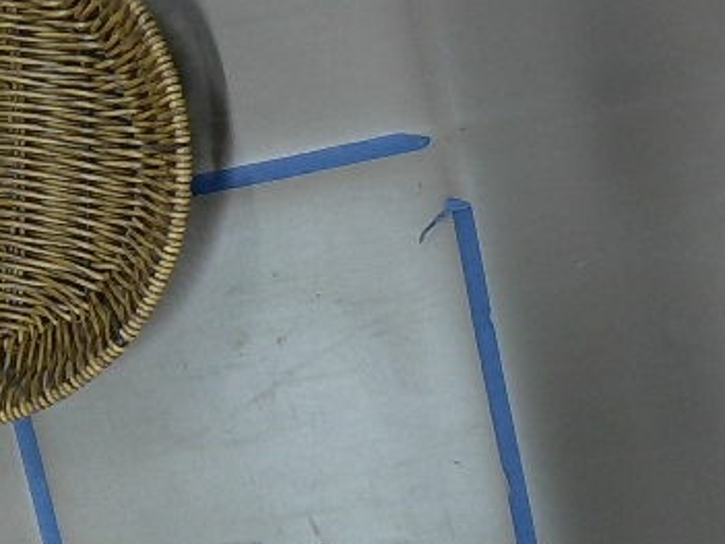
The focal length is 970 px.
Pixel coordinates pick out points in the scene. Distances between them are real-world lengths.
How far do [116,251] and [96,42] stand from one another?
0.098m

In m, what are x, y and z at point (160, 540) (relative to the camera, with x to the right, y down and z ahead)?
(-0.102, 0.136, 0.505)

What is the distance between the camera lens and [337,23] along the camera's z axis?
17.79 inches

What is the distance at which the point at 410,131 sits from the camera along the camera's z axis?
0.455m

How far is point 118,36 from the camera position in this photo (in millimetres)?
452

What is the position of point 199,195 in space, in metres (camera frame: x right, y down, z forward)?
(-0.078, -0.037, 0.475)

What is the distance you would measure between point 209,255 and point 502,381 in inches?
6.10

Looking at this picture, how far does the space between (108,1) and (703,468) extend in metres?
0.354

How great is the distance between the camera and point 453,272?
463 millimetres

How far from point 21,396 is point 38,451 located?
0.053 meters

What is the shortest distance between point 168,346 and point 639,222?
0.237 meters

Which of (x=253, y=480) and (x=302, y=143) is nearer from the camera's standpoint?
(x=302, y=143)

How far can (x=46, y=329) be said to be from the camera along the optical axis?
0.488m

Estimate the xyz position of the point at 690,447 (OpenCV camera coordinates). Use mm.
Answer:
(161, 86, 460)

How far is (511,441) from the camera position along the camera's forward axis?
471 millimetres

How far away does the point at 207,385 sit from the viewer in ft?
1.605

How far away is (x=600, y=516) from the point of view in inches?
18.55

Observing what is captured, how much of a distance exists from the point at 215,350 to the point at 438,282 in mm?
115

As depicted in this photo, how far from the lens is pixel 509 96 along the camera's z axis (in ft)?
1.465
